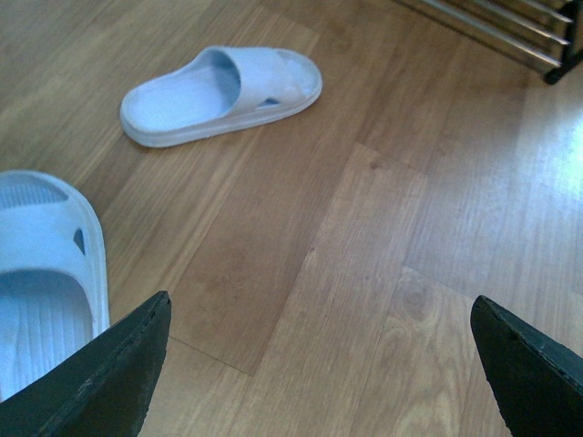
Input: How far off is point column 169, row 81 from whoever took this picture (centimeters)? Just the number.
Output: 40.7
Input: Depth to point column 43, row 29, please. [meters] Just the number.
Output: 0.420
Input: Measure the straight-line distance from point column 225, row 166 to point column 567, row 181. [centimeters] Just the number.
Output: 47.0
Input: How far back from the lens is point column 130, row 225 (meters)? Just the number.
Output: 0.355
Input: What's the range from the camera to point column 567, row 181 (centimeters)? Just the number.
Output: 50.3
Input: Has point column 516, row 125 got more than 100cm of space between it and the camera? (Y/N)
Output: N
